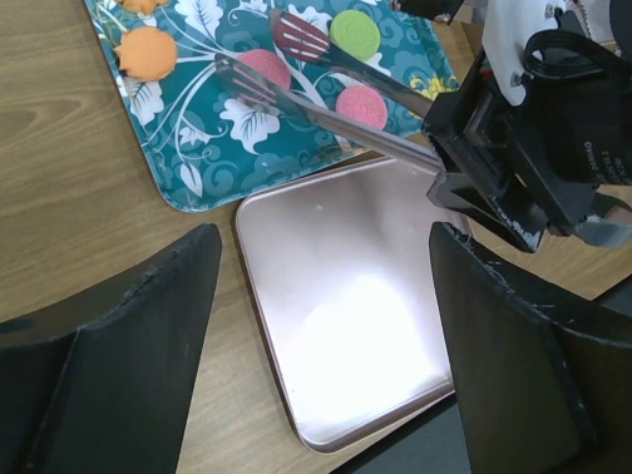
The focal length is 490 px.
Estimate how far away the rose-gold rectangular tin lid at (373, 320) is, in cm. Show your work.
True span: about 19.1 cm
Edges: (331, 170), (400, 418)
Span in the image = sqrt((400 - 331)^2 + (418 - 170)^2) = 257 px
Distance from the camera = focal length * true span / span in the image = 490 * 19.1 / 257 = 36.4 cm
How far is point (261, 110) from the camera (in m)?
0.370
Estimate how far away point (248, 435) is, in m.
0.319
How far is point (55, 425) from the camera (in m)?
0.062
